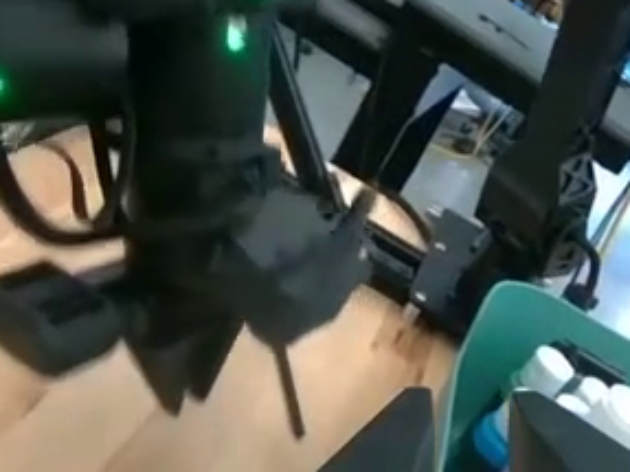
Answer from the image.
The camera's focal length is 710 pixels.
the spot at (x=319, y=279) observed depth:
28.3 cm
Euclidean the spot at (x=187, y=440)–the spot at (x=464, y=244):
37.3 cm
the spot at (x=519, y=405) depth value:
9.5 cm
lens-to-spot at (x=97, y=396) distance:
38.7 cm
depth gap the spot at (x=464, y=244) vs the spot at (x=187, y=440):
29.0 cm
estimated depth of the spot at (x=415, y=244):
67.6 cm
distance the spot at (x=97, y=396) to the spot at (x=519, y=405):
33.0 cm
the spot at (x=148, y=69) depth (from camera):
27.1 cm
